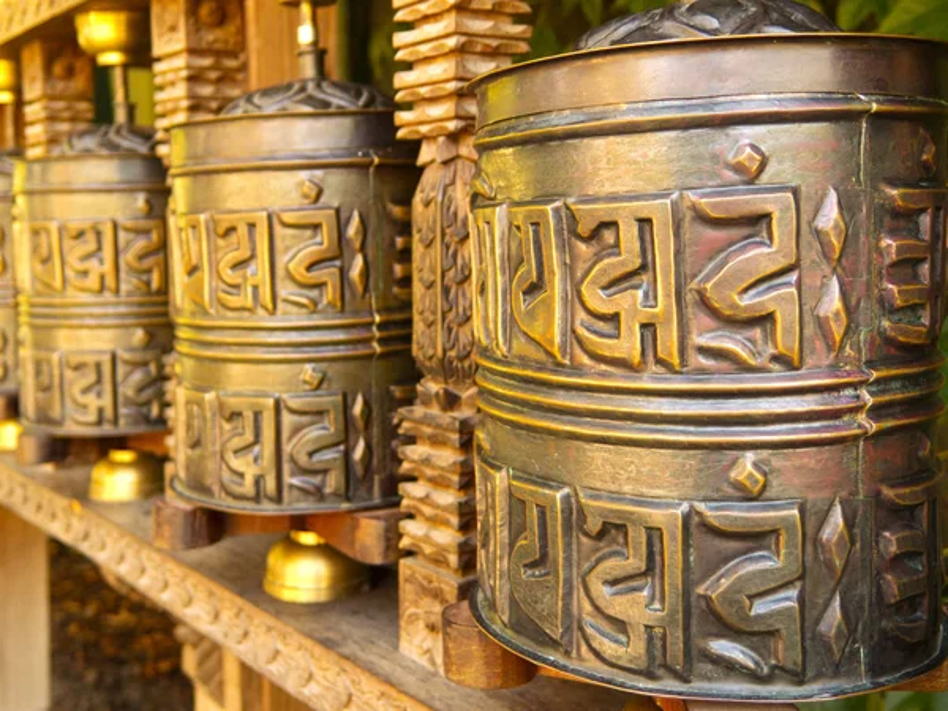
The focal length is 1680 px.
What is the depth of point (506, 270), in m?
0.890
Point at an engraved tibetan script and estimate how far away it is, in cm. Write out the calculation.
Pixel: (759, 585)
Edges: (756, 504), (762, 675)
Span in the image = √((762 - 756)² + (675 - 504)²) = 171 px
Actual span ≈ 8.5 cm
Depth = focal length · actual span / span in the image = 1680 · 8.5 / 171 = 83.5 cm
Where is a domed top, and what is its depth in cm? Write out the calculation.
Pixel: (310, 98)
Edges: (221, 111), (387, 97)
Span in the image = √((387 - 221)² + (111 - 97)²) = 167 px
Actual span ≈ 11.1 cm
Depth = focal length · actual span / span in the image = 1680 · 11.1 / 167 = 111.7 cm
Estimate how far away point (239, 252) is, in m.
1.092
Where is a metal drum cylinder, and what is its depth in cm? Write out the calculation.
Pixel: (291, 300)
Edges: (282, 512), (300, 82)
Span in the image = √((300 - 282)² + (512 - 82)²) = 430 px
Actual span ≈ 28.2 cm
Depth = focal length · actual span / span in the image = 1680 · 28.2 / 430 = 110.2 cm
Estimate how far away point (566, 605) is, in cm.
87.3
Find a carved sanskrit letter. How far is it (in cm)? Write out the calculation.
Pixel: (639, 583)
Edges: (629, 500), (647, 670)
Span in the image = √((647 - 629)² + (670 - 500)²) = 171 px
Actual span ≈ 8.7 cm
Depth = focal length · actual span / span in the image = 1680 · 8.7 / 171 = 85.5 cm
